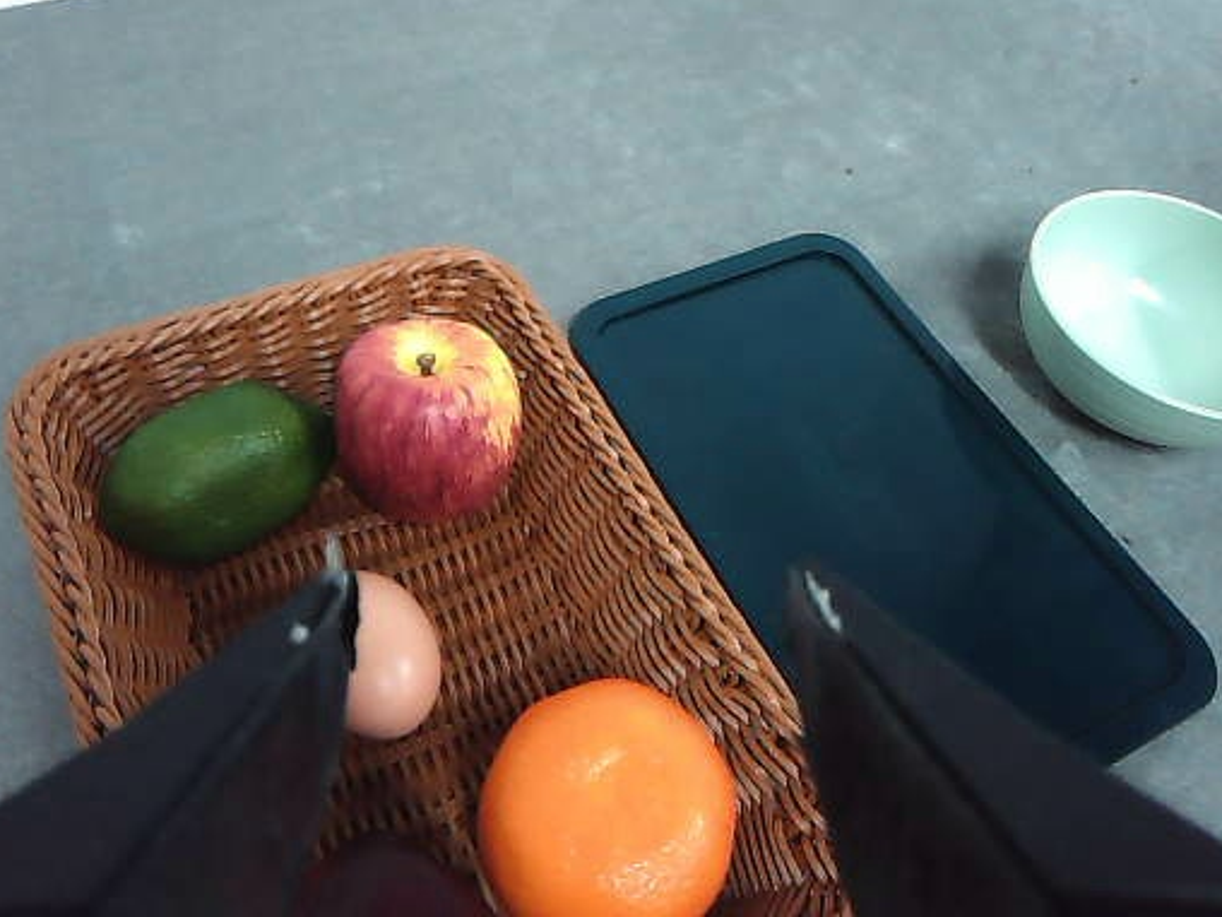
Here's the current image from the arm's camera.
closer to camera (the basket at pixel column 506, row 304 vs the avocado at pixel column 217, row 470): avocado
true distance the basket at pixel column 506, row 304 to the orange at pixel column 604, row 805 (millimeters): 204
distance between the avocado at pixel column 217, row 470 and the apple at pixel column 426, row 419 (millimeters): 75
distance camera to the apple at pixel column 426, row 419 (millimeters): 386
